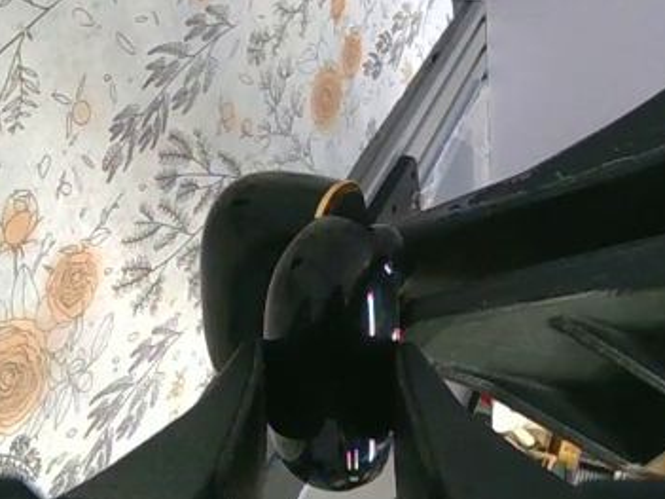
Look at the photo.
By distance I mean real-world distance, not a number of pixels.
I'm wondering how far the spot at (146,247) is from the spot at (25,372).
The distance is about 7.6 centimetres.

how much behind the spot at (340,321) is the spot at (25,372)
The spot at (25,372) is 16.6 centimetres farther back.

Find the depth of the spot at (285,202).
It's 15.2 centimetres away.

From the camera's point of view, is the spot at (146,247) or the spot at (8,323) farther away?
The spot at (146,247) is farther.

How far do you reckon the spot at (340,321) is from the spot at (8,323)?
My estimate is 19.3 centimetres.

For this image, determine the depth of the spot at (120,97).
Looks like 31.8 centimetres.

How far off is the spot at (120,97) from the spot at (194,80)?
My estimate is 4.8 centimetres.

